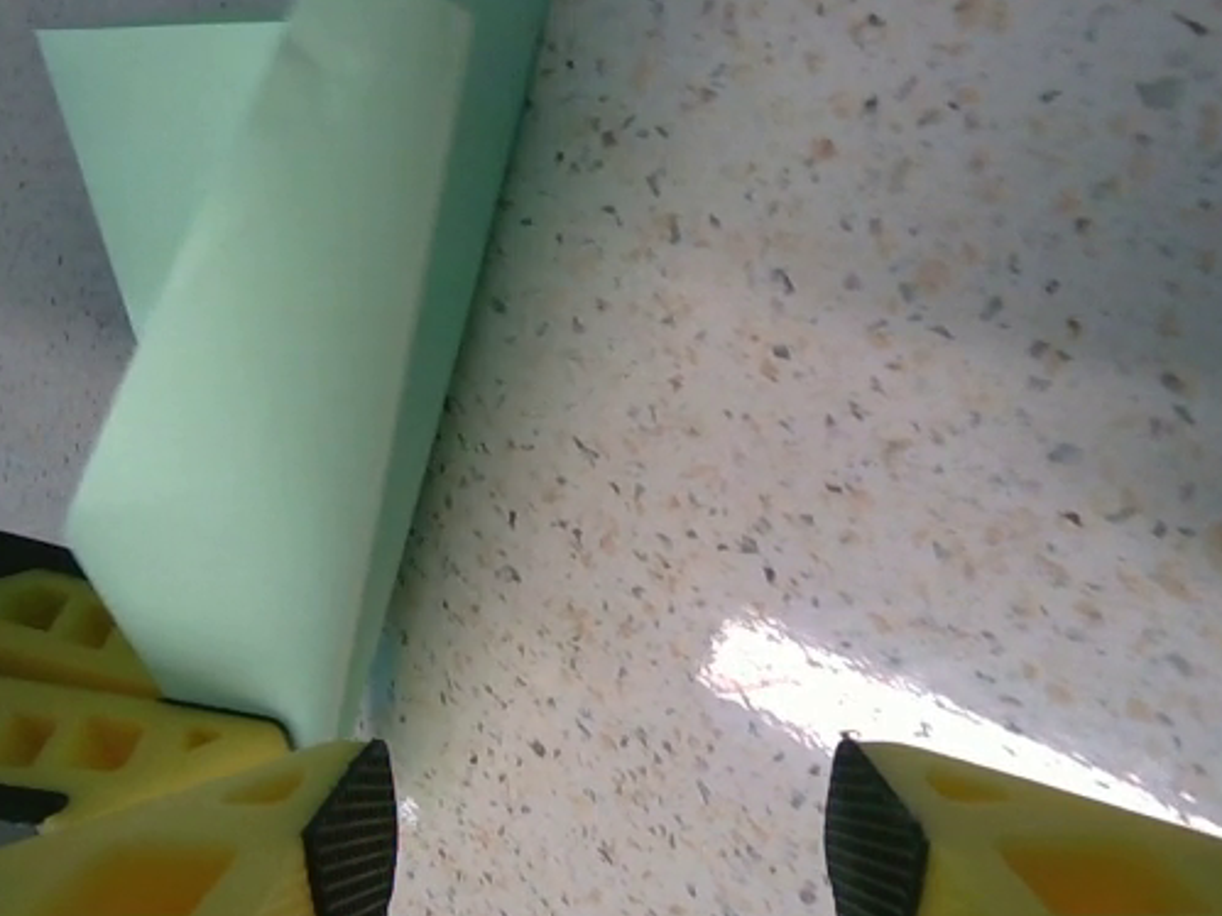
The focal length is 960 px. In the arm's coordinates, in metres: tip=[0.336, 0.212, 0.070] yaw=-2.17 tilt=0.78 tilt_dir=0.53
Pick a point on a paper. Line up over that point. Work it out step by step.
Paper: pixel (241, 510)
Spot straight below the gripper: (895, 619)
Offset right in the image ≈ -0.073 m
Offset up in the image ≈ 0.017 m
Image right, in the arm's axes = (cos(yaw), sin(yaw)) = (cos(-2.17), sin(-2.17)) = (-0.564, -0.826)
Image up, in the arm's axes = (-sin(yaw), cos(yaw)) = (0.826, -0.564)
Move = offset right × image right + offset up × image up = -0.073 × (-0.564, -0.826) + 0.017 × (0.826, -0.564) = (0.055, 0.051) m
Goal = tip + move = (0.336, 0.212) + (0.055, 0.051) = (0.391, 0.263) m
Length of the move = √(0.055² + 0.051²) = 0.075 m
Lined up to begin with (within 0.02 m)? 0.075 ≥ 0.02, so no
